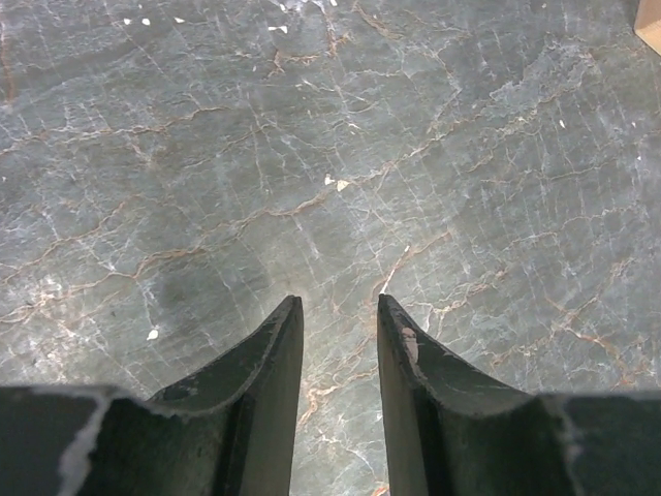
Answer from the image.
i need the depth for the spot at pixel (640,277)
12.3 in
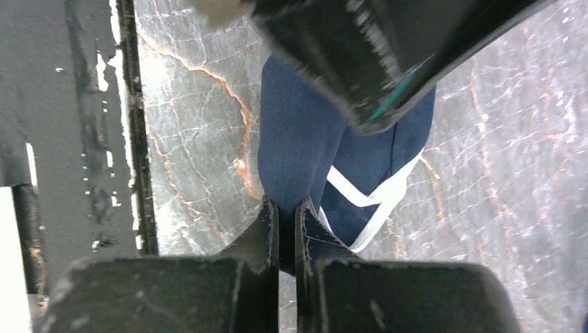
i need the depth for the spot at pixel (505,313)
1.2 in
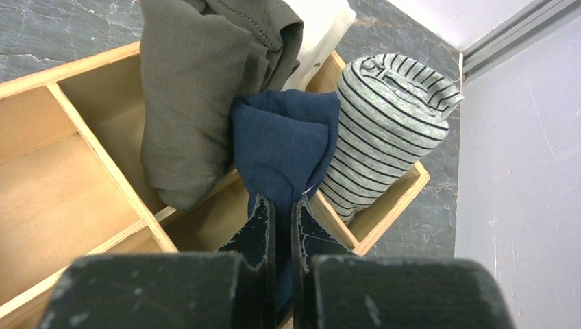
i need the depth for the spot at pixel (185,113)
5.1 in
